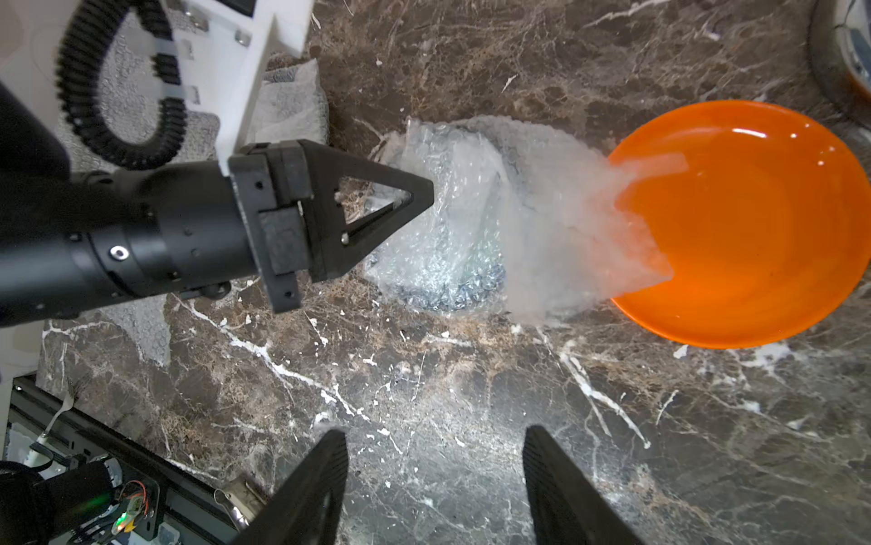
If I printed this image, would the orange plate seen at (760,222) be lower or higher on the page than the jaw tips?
higher
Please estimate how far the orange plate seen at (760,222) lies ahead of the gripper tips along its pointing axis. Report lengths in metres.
approximately 0.135 m
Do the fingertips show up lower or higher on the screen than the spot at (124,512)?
higher
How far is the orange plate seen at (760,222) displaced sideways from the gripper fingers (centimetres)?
right by 21.8 cm
